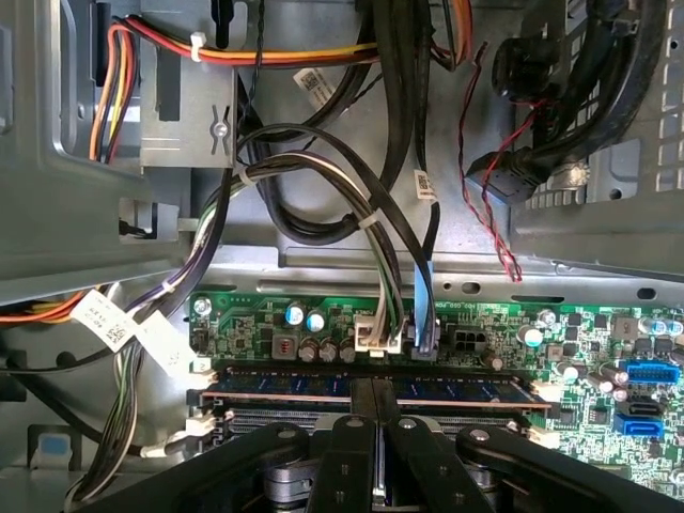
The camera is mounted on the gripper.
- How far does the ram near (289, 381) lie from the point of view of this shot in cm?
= 17.6
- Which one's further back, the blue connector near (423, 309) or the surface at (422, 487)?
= blue connector near (423, 309)
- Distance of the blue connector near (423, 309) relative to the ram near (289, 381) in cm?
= 6.3
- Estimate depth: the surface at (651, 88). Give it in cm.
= 10.6
